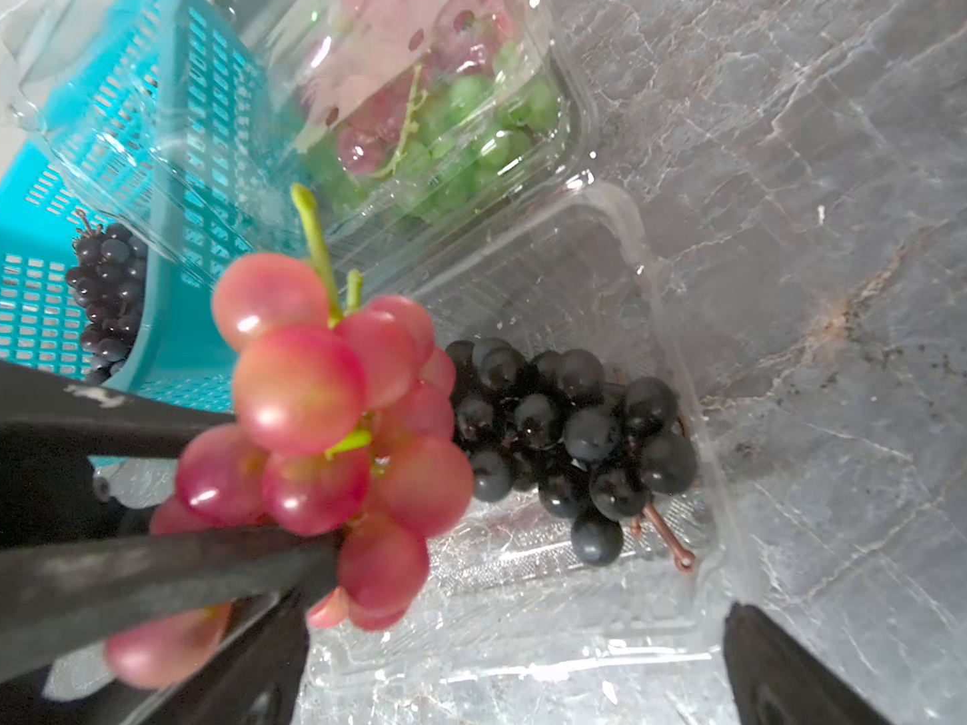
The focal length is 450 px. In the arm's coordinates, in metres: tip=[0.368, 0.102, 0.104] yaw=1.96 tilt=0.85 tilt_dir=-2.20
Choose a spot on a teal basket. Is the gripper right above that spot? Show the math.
Teal basket: pixel (183, 141)
Spot straight below the gripper: (647, 560)
Gap right in the picture ≈ -0.179 m
Gap up in the picture ≈ 0.171 m
Picture right, in the arm's axes = (cos(yaw), sin(yaw)) = (cos(1.96), sin(1.96)) = (-0.379, 0.925)
Picture up, in the arm's axes = (-sin(yaw), cos(yaw)) = (-0.925, -0.379)
Move = gap right * picture right + gap up * picture up = -0.179 * (-0.379, 0.925) + 0.171 * (-0.925, -0.379) = (-0.090, -0.230) m
Target = tip + move = (0.368, 0.102) + (-0.090, -0.230) = (0.278, -0.128) m
Distance to move = sqrt((-0.090)^2 + (-0.230)^2) = 0.247 m
Lined up (within 0.02 m)? 0.247 >= 0.02, so no
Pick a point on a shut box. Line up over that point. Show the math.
Shut box: pixel (582, 127)
Spot straight below the gripper: (647, 560)
Gap right in the picture ≈ -0.020 m
Gap up in the picture ≈ 0.185 m
Picture right, in the arm's axes = (cos(yaw), sin(yaw)) = (cos(1.96), sin(1.96)) = (-0.379, 0.925)
Picture up, in the arm's axes = (-sin(yaw), cos(yaw)) = (-0.925, -0.379)
Move = gap right * picture right + gap up * picture up = -0.020 * (-0.379, 0.925) + 0.185 * (-0.925, -0.379) = (-0.164, -0.089) m
Target = tip + move = (0.368, 0.102) + (-0.164, -0.089) = (0.204, 0.013) m
Distance to move = sqrt((-0.164)^2 + (-0.089)^2) = 0.187 m
Lined up before the move (within 0.02 m)? 0.187 >= 0.02, so no
